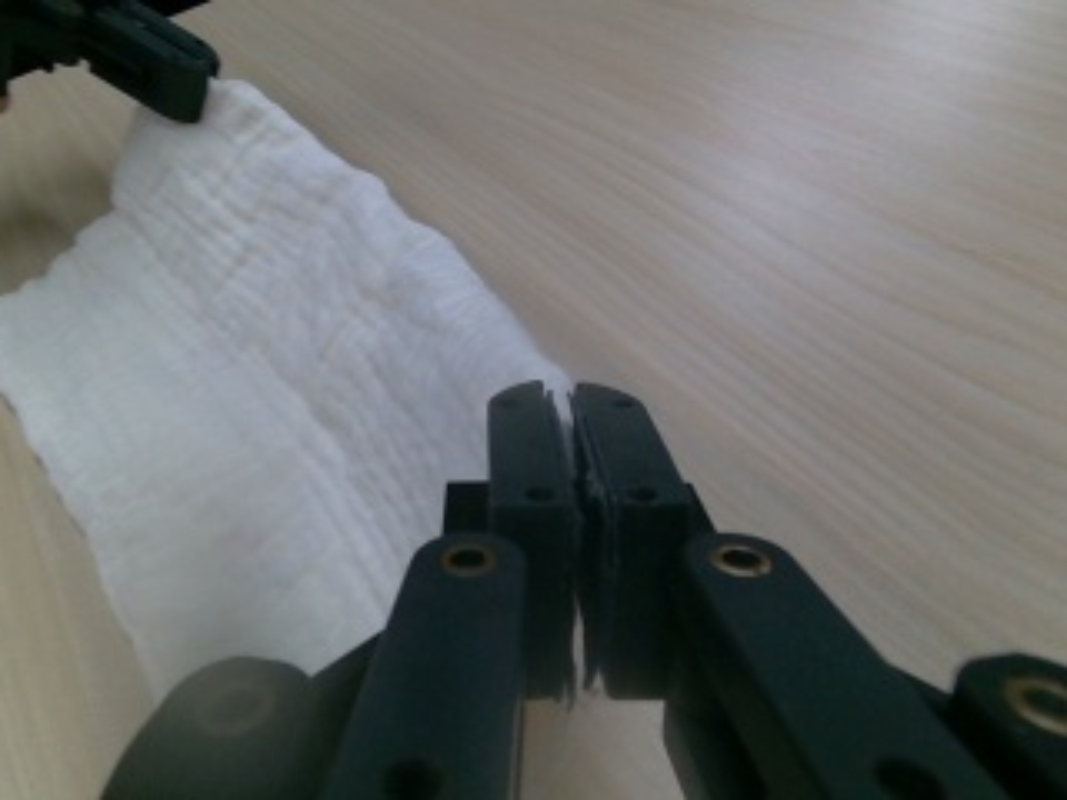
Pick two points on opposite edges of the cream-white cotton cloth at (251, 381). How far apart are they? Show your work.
True size ≈ 14.0 cm
Edges: (101, 573), (392, 204)
Size in the image = √((392 − 101)² + (573 − 204)²) = 470 px
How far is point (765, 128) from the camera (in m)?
0.308
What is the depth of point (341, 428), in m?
0.218
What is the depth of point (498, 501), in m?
0.076
